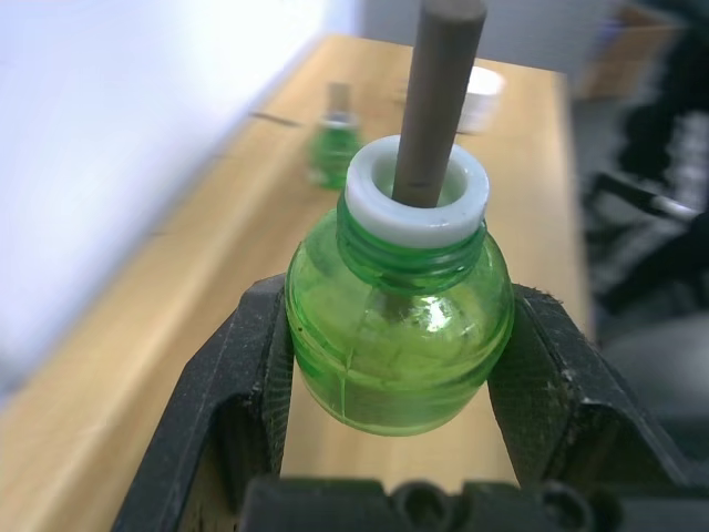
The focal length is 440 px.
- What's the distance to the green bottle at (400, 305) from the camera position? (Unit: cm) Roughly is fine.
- About 7 cm from the camera.
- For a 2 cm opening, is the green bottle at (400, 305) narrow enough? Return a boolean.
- False
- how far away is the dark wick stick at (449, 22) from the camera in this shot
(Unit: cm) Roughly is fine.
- 5 cm.
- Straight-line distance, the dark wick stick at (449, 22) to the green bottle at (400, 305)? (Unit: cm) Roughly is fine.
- Straight line: 4 cm.
